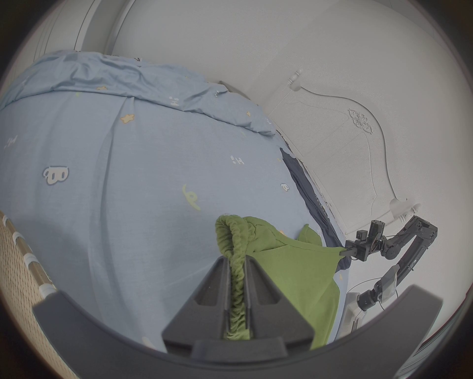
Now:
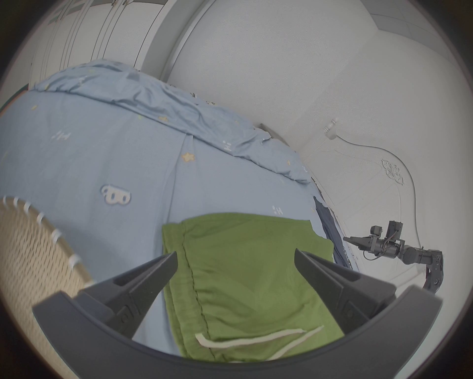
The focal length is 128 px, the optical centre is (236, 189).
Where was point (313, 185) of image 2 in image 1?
[279, 137]
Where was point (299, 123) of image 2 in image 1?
[261, 78]
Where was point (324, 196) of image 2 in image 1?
[291, 147]
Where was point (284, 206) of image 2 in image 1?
[245, 156]
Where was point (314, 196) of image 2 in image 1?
[280, 147]
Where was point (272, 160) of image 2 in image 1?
[229, 111]
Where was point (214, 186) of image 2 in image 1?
[158, 141]
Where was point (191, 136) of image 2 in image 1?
[132, 98]
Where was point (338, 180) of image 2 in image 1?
[304, 132]
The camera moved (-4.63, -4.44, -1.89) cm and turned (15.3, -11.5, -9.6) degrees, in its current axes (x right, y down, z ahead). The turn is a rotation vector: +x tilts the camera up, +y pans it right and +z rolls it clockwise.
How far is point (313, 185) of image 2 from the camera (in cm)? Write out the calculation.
In image 1: (279, 137)
Lens distortion: too large to triangulate
Depth by eye: about 91.9 cm
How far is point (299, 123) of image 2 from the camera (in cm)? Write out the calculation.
In image 1: (261, 78)
Lens distortion: too large to triangulate
Depth by eye: about 140.5 cm
